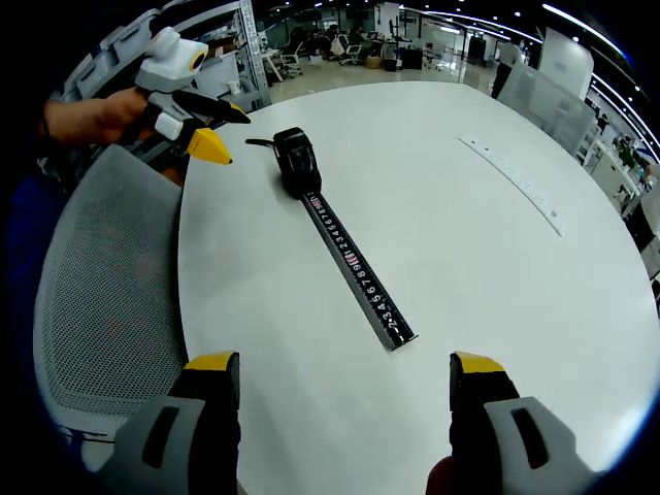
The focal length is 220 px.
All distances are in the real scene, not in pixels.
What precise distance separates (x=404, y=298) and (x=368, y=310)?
4.3cm

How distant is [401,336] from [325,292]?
91mm

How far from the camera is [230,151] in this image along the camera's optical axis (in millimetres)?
409

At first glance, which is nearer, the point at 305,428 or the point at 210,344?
the point at 305,428

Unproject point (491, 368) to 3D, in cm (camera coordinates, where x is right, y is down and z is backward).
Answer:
(7.4, 5.6, -7.6)

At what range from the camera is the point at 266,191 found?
0.32 meters

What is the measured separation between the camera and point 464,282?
8.73 inches

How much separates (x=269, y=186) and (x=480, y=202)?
33.2 centimetres

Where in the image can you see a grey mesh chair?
(104, 298)

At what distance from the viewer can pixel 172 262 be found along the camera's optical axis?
0.28 m

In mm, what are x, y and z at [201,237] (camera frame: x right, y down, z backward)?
(-204, -24, -282)

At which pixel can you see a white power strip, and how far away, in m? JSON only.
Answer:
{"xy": [512, 174], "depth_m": 0.319}

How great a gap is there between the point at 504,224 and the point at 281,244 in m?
0.32

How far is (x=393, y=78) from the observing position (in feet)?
9.45

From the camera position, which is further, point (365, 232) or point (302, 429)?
point (365, 232)

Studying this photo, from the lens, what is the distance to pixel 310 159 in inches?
10.42

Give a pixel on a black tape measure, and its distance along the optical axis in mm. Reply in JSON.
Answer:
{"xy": [297, 159], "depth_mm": 259}

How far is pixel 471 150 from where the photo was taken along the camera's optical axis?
1.176 feet

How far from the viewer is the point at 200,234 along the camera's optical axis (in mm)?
285

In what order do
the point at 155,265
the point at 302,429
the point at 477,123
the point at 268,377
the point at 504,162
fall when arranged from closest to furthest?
the point at 302,429
the point at 268,377
the point at 155,265
the point at 504,162
the point at 477,123
